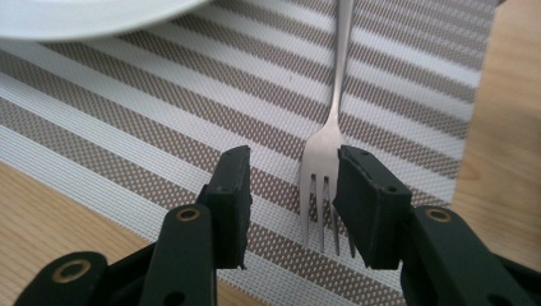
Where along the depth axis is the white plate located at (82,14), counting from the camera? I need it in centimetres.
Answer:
12.0
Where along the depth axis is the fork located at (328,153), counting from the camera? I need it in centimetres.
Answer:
11.6
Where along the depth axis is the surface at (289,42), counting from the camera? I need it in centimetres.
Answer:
15.5
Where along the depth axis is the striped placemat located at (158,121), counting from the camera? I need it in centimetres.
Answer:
13.6
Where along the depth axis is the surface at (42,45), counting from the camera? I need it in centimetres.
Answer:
15.0
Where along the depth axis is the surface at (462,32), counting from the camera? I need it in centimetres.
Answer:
16.1
